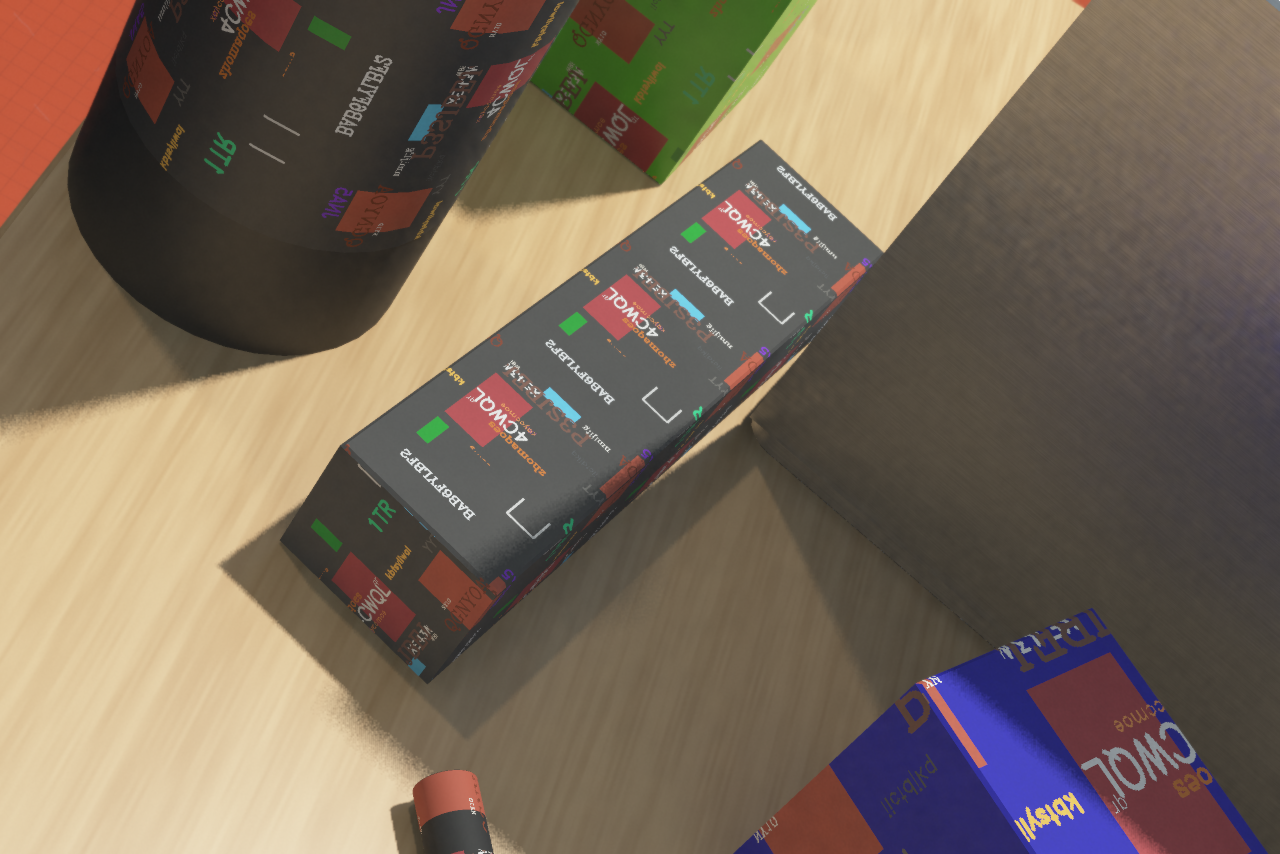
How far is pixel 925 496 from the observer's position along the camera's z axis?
0.578 metres

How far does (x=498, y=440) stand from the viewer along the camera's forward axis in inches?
20.07

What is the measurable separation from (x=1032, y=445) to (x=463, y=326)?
0.492 feet

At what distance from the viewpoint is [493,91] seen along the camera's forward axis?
1.626 ft

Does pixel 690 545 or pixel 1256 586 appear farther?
pixel 690 545

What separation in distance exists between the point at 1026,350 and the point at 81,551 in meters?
0.216

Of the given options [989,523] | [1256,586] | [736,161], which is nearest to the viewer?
[1256,586]

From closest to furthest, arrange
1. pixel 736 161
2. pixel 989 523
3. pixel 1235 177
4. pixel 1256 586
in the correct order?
pixel 1235 177 → pixel 1256 586 → pixel 989 523 → pixel 736 161

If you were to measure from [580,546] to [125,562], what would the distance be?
0.116 m

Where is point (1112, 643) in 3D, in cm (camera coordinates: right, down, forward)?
(10.2, 4.7, 48.6)

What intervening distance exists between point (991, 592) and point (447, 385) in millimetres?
164

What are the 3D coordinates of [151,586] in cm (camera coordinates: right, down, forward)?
(-10.7, 3.5, 49.1)

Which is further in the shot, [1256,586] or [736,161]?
[736,161]

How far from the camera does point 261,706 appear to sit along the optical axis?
0.486 meters

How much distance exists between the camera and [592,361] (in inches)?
21.25

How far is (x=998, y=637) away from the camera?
23.63 inches

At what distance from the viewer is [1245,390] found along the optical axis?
48.2cm

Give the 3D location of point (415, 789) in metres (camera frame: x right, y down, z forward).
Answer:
(-0.048, 0.078, 0.483)

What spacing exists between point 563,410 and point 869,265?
126 millimetres

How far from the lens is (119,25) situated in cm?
161.4

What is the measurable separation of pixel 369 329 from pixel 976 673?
7.45 inches

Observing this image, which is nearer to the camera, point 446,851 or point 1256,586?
point 446,851

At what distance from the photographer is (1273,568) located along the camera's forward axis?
515mm
